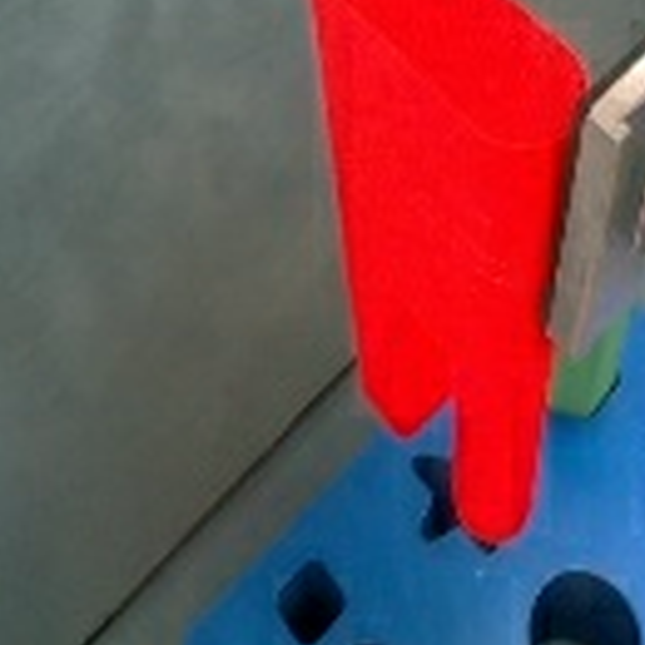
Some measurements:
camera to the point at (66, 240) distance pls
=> 34.9 centimeters
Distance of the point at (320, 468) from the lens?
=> 38.7 centimeters
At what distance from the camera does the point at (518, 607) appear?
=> 28.9 centimeters
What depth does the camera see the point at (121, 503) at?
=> 35.7 centimeters
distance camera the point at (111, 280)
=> 35.7 centimeters
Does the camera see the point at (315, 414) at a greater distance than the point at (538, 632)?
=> yep
